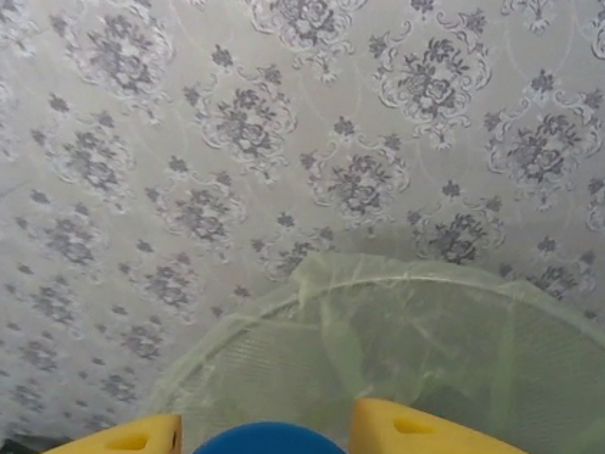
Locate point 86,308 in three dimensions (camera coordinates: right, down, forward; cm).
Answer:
(-19.2, 7.3, 48.7)

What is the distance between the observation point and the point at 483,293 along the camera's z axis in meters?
0.30

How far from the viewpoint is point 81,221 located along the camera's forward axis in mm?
421

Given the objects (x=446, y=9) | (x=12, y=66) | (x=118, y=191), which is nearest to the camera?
(x=446, y=9)

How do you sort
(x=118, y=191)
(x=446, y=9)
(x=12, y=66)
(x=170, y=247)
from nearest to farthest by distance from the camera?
(x=446, y=9) < (x=12, y=66) < (x=118, y=191) < (x=170, y=247)

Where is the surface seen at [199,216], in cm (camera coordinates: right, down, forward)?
(-7.7, -0.8, 41.0)

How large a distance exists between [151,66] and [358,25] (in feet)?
0.41

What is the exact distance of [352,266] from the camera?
1.092 ft

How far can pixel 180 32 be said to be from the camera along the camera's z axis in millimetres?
320

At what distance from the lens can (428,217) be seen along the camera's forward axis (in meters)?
0.40

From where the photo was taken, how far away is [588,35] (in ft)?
1.03

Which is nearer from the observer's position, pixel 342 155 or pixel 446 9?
pixel 446 9

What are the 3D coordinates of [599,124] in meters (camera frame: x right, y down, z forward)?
(0.177, -0.061, 0.347)

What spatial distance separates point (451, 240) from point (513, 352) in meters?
0.12

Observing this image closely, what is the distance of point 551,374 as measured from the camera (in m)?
0.30

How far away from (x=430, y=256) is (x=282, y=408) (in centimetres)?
15.7

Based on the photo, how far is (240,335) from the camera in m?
0.33

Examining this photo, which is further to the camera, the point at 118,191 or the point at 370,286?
the point at 118,191

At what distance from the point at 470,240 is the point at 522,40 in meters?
0.15

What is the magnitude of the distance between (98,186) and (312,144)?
6.26 inches

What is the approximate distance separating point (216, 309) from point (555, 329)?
0.909 feet

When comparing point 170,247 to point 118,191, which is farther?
point 170,247

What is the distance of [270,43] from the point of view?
12.74 inches
